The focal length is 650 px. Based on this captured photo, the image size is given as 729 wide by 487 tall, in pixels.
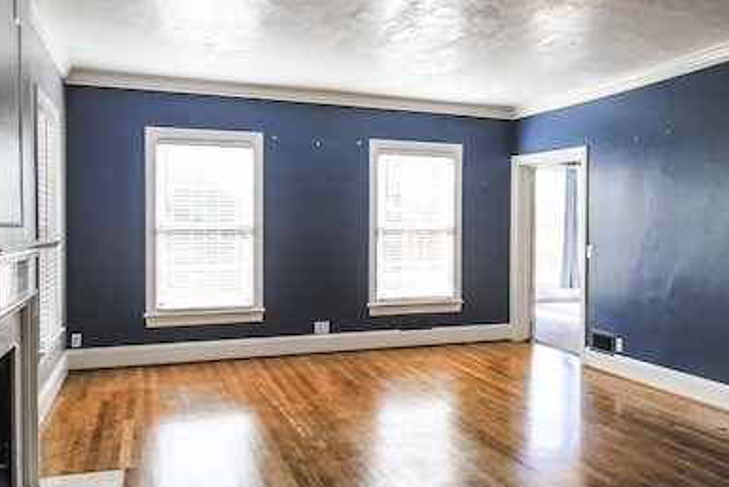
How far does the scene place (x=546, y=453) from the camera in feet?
12.1

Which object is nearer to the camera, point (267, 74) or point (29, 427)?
point (29, 427)

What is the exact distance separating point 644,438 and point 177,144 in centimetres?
467

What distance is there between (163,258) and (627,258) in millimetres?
4194

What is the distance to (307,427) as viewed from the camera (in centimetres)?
429

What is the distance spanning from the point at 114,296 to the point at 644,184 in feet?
15.7

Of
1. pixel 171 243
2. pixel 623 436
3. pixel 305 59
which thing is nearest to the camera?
pixel 623 436

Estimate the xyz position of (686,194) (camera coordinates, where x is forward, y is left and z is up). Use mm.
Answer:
(4864, -2521, 384)

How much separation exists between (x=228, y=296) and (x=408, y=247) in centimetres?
192

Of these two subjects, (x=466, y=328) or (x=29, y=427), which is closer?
(x=29, y=427)

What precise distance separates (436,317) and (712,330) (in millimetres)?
3068

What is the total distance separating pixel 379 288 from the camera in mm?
6887

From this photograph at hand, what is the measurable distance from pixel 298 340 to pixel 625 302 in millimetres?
3172

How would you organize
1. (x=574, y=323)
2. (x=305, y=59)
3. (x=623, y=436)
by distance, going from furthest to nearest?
(x=574, y=323) → (x=305, y=59) → (x=623, y=436)

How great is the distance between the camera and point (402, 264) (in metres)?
6.98

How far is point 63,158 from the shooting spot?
19.2ft

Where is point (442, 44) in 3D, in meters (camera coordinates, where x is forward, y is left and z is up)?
(4.67, -0.57, 1.44)

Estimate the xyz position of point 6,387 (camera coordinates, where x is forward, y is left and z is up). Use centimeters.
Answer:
(312, 159, -65)

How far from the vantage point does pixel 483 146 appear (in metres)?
7.24

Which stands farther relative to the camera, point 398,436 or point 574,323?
point 574,323

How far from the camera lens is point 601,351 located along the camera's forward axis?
5815 mm

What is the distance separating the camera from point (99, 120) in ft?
19.9

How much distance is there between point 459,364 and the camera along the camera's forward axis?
6.10 meters
